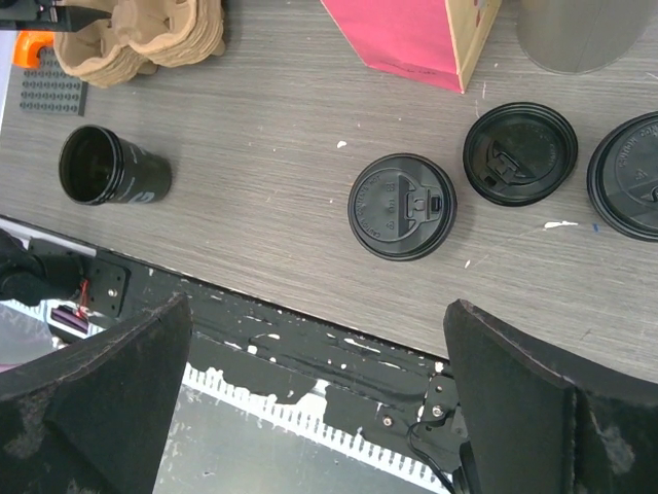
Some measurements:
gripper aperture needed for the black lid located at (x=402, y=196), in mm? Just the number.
86
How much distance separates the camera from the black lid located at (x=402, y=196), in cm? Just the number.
36.0
